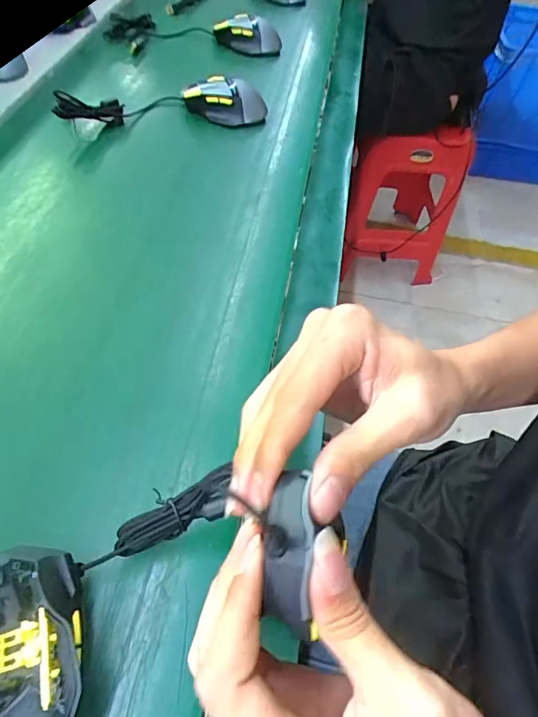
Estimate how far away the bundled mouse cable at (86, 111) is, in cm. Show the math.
Opposite edges: (55, 104), (124, 114)
Physical size ≈ 8.7 cm
Size in the image = √((124 − 55)² + (114 − 104)²) = 70 px
Focal length ≈ 450 px
Depth = focal length × physical size ÷ size in the image = 450 × 8.7 ÷ 70 = 55.9 cm
